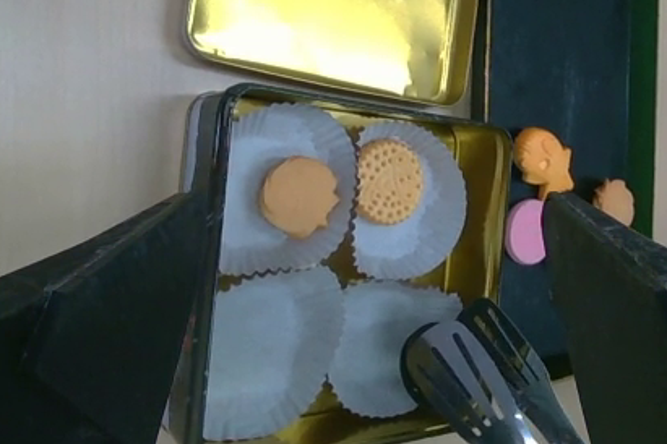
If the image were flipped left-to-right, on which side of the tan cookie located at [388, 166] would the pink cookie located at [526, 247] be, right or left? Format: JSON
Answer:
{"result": "left"}
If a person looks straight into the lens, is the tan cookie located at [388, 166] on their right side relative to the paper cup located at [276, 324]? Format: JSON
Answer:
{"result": "no"}
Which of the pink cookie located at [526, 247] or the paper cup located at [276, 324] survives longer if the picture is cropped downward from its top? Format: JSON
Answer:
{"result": "the paper cup"}
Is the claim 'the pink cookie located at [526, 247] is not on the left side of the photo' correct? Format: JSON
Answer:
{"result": "yes"}
